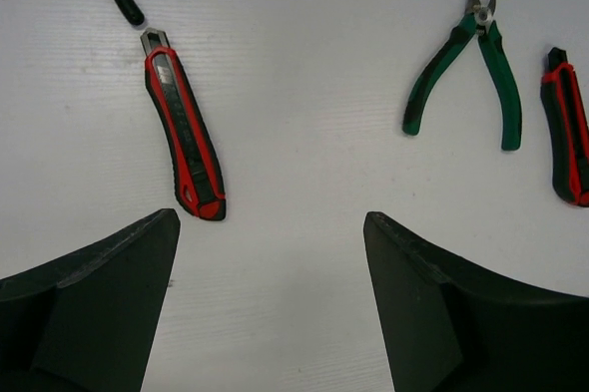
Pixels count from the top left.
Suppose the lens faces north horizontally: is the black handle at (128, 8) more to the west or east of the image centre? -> west
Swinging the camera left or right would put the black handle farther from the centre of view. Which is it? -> right
